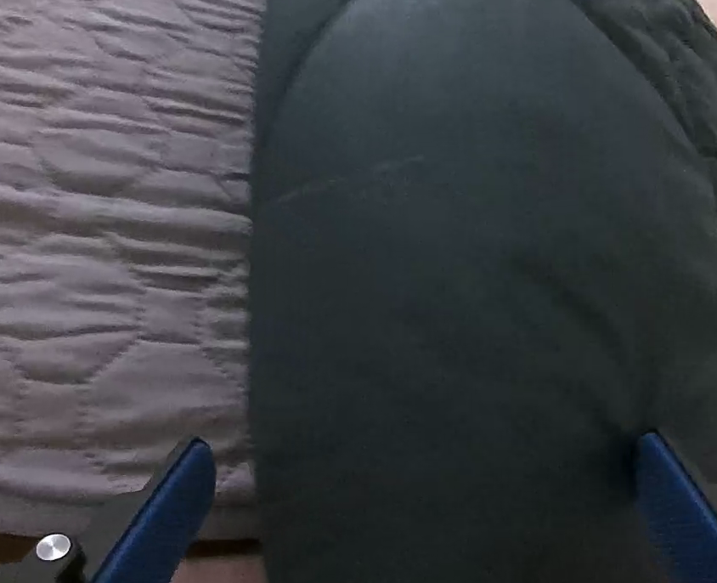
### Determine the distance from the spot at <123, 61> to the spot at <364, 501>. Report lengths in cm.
19.8 cm

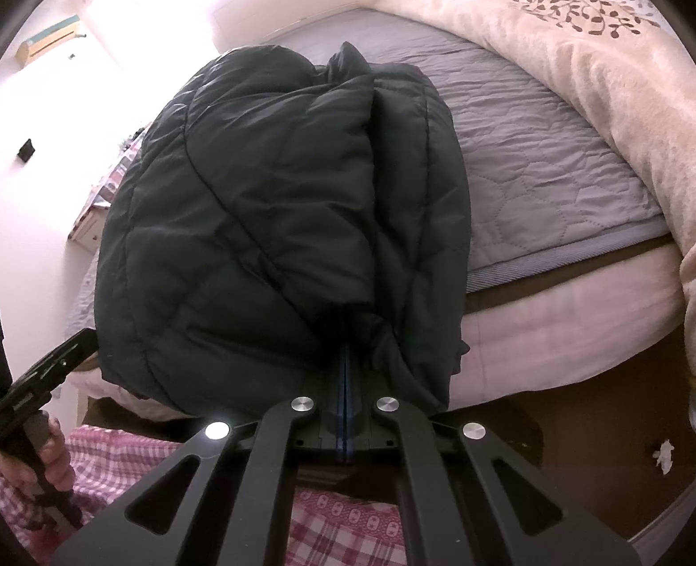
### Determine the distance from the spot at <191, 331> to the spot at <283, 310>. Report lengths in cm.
4.5 cm

